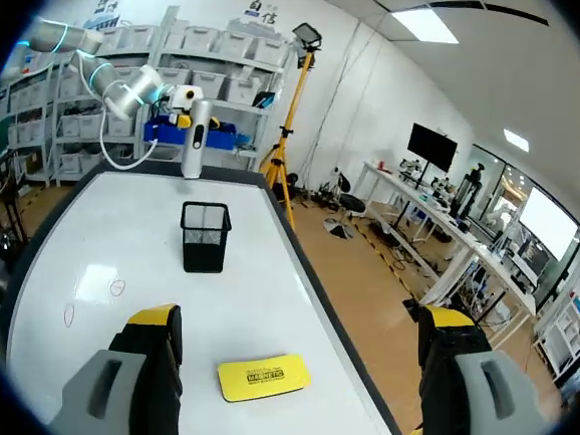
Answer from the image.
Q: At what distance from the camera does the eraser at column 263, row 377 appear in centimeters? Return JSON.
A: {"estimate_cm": 19.6}
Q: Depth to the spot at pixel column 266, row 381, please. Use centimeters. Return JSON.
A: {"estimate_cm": 19.3}
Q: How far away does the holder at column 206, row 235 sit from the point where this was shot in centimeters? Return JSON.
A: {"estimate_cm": 30.1}
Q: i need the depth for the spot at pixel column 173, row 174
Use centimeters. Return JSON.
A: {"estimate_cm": 60.4}
